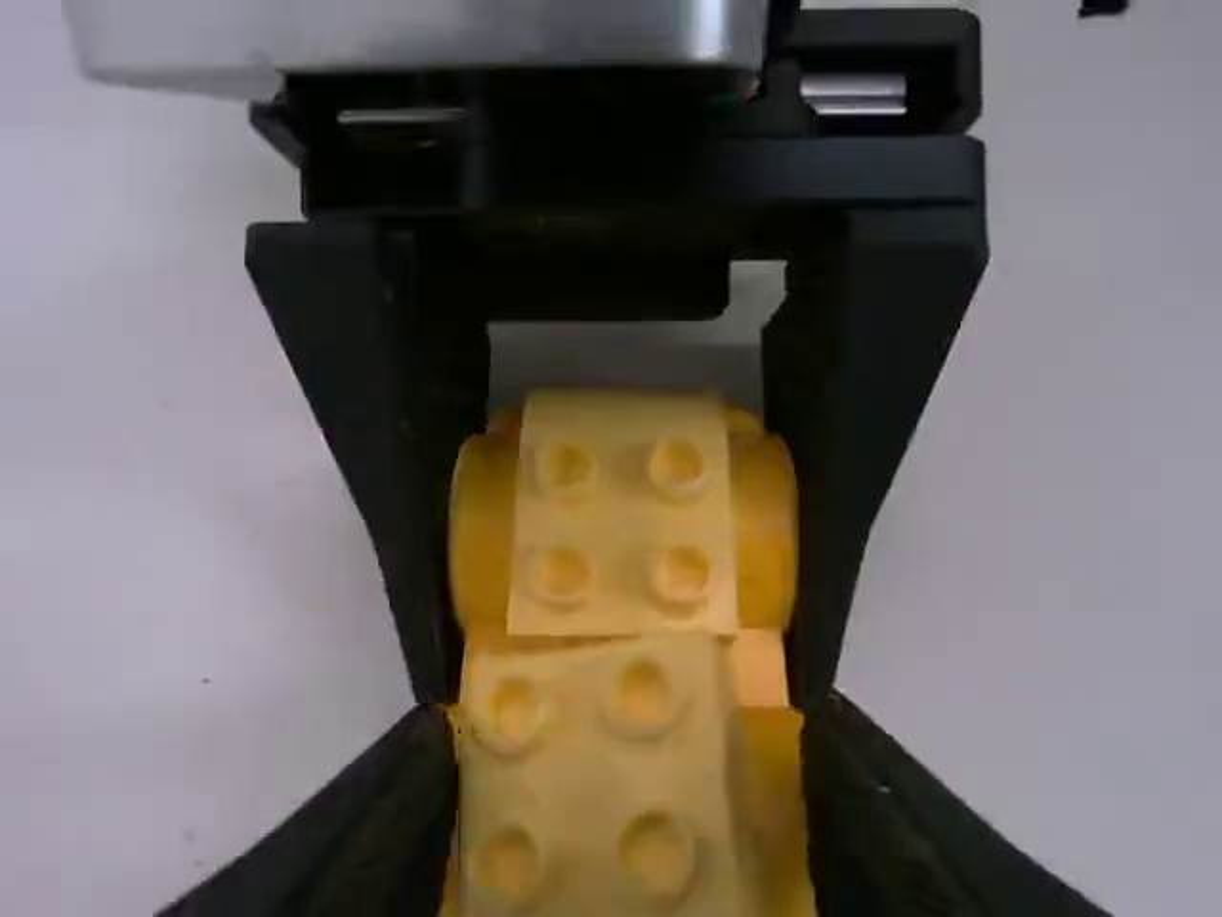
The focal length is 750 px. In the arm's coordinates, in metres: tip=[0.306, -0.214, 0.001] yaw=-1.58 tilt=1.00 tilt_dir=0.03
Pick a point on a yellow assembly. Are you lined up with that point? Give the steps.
Yellow assembly: pixel (604, 736)
Going straight down, the gripper lands at: (631, 736)
Offset right in the image ≈ -0.003 m
Offset up in the image ≈ -0.001 m
Image right, in the arm's axes = (cos(yaw), sin(yaw)) = (cos(-1.58), sin(-1.58)) = (-0.009, -1.000)
Image up, in the arm's axes = (-sin(yaw), cos(yaw)) = (1.000, -0.009)
Move = offset right × image right + offset up × image up = -0.003 × (-0.009, -1.000) + (-0.001) × (1.000, -0.009) = (-0.001, 0.003) m
Goal = tip + move = (0.306, -0.214) + (-0.001, 0.003) = (0.305, -0.211) m
Length of the move = √((-0.001)² + 0.003²) = 0.003 m
Lined up (within 0.02 m)? 0.003 < 0.02, so yes
